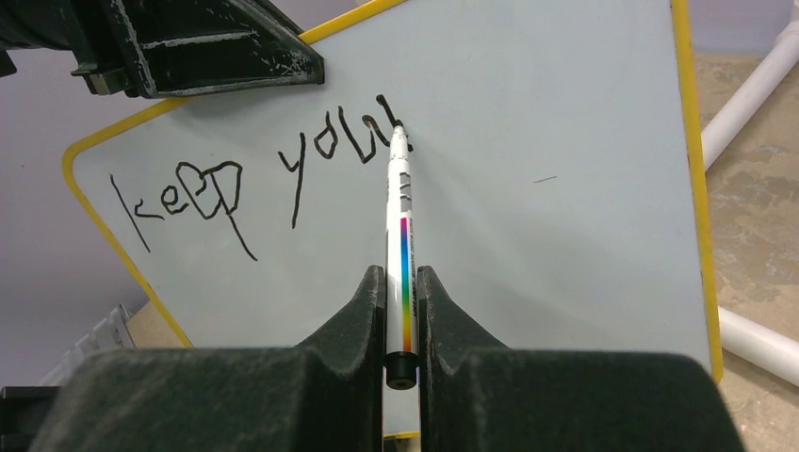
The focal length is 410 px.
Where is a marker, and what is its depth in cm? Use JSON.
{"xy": [400, 268], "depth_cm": 14.9}
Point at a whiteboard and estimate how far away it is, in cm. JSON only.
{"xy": [536, 89], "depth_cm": 18.8}
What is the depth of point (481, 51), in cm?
18.5
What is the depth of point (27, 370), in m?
0.548
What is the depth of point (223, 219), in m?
0.256
